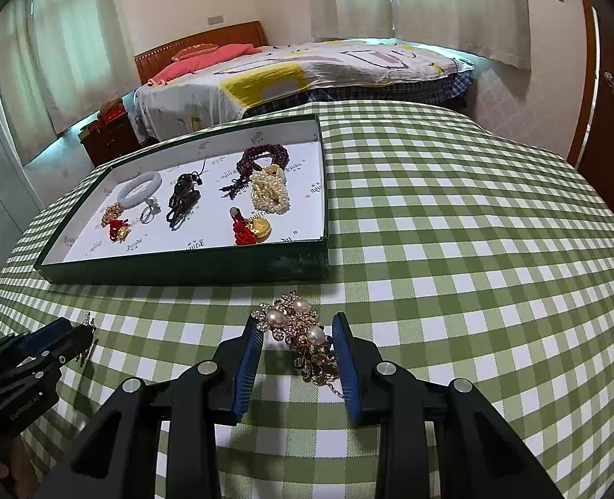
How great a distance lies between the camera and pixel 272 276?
156 mm

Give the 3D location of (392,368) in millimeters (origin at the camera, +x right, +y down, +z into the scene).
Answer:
(28, 38, 73)

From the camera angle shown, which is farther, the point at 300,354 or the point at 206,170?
the point at 206,170

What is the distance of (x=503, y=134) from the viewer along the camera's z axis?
1096 mm

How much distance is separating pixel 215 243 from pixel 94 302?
0.423 feet

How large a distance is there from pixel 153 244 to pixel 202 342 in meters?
0.117

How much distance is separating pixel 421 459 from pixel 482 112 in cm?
174.2

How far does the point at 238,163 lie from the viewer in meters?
0.268

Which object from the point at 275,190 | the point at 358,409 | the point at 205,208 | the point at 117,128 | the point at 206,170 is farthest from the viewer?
the point at 117,128

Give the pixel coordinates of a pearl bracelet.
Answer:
[269, 190]

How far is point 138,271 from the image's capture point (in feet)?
0.515

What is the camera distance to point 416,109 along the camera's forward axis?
40.7 cm

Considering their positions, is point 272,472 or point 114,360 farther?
point 114,360

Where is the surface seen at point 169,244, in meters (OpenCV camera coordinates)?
(-0.119, -0.005, 0.200)

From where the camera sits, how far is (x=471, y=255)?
15.7 cm

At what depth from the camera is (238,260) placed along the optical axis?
0.144m

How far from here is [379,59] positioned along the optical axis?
756 mm

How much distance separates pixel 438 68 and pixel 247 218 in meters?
1.236
